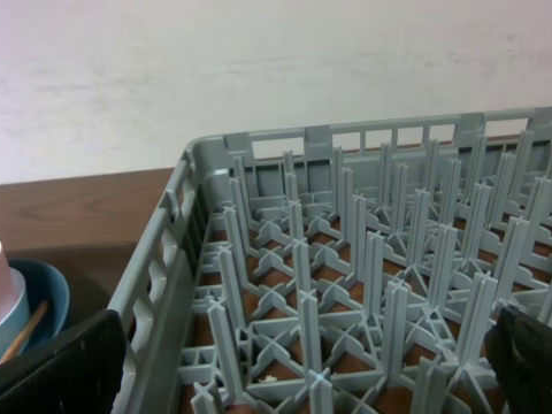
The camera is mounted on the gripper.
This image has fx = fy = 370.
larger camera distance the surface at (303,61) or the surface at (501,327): The surface at (303,61)
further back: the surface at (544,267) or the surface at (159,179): The surface at (159,179)
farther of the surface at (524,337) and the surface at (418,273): The surface at (418,273)
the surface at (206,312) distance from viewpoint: 32.1 cm
